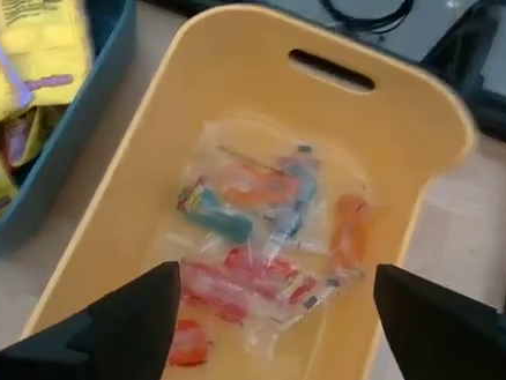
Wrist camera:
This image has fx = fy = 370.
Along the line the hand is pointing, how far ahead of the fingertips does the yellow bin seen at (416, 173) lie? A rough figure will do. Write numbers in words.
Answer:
Nine centimetres
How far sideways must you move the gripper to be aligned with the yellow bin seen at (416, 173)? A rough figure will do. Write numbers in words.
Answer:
Right: eight centimetres
